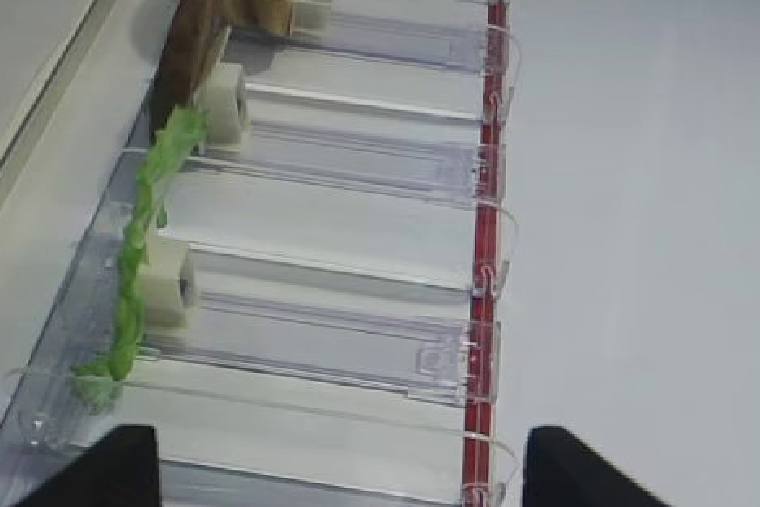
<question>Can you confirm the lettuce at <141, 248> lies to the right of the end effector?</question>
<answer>no</answer>
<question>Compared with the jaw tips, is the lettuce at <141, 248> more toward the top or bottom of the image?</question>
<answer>top</answer>
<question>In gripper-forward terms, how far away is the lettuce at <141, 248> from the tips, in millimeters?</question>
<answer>124 millimeters</answer>
